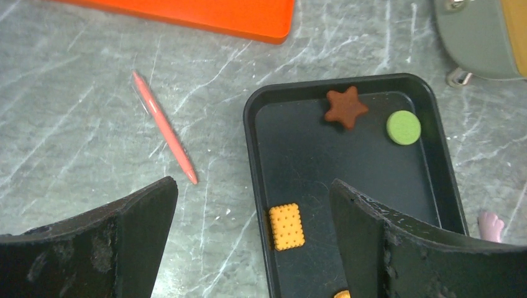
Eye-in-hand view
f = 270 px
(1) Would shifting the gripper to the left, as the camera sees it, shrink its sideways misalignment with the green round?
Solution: no
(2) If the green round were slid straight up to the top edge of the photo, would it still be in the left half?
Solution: no
